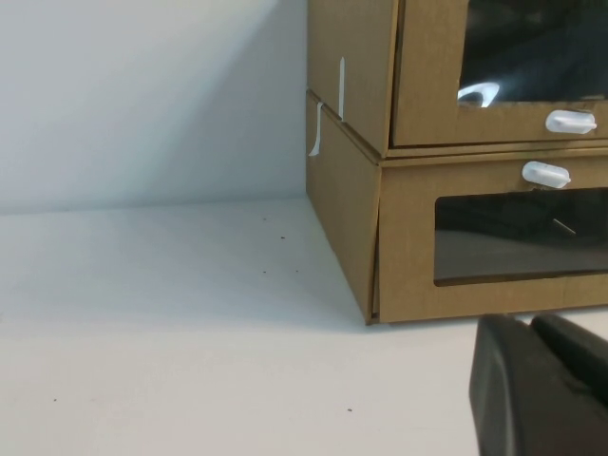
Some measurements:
What's the camera depth reading for point (340,290), in m? -> 0.542
Estimate depth: point (542,351). [m] -> 0.098
How far do you reckon point (113,228) is from point (542,351), in m? -> 0.639
How far back is point (344,15) relative to point (425,389), as seen by the camera, in m? -> 0.113
How far away does point (66,121) sit from the point where this was shot, in m? -> 0.696
Work out how far point (113,228) is from the camera's viewpoint. [m] -> 0.682
I want to know how far point (450,331) is from the camera. [m] -> 0.478
